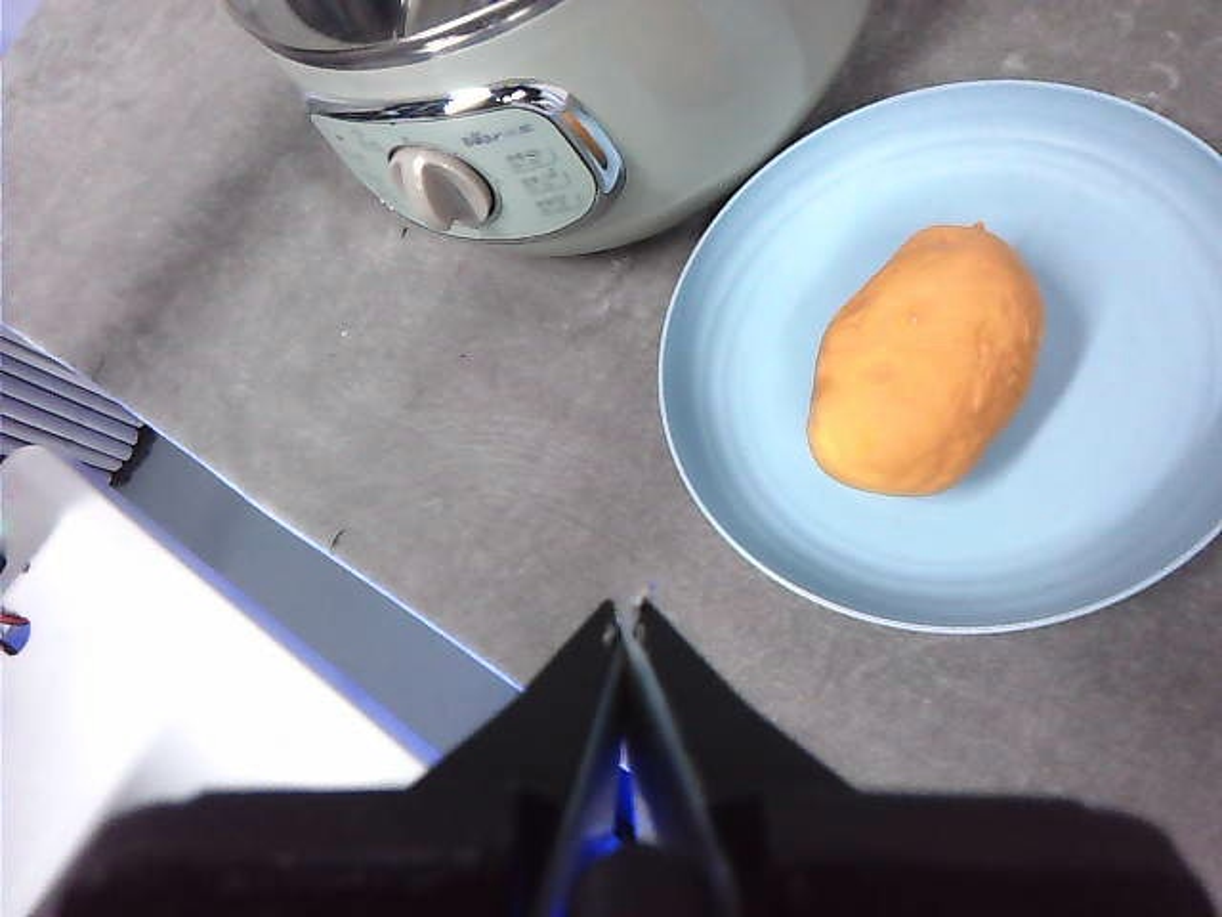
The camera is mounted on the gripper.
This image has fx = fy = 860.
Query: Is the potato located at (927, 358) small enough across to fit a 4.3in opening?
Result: Yes.
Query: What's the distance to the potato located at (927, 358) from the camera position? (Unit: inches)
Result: The camera sees the potato located at (927, 358) at a depth of 10.0in.
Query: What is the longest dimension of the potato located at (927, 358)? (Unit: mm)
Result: The physical length of the potato located at (927, 358) comes to roughly 87mm.
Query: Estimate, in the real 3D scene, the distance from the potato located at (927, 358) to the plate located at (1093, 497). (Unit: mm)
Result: As the crow flies, the potato located at (927, 358) to the plate located at (1093, 497) is 76mm.
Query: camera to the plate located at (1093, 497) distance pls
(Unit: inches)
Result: The camera sees the plate located at (1093, 497) at a depth of 10.8in.
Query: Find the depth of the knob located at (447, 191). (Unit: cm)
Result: The knob located at (447, 191) sits 31.3cm from the camera.
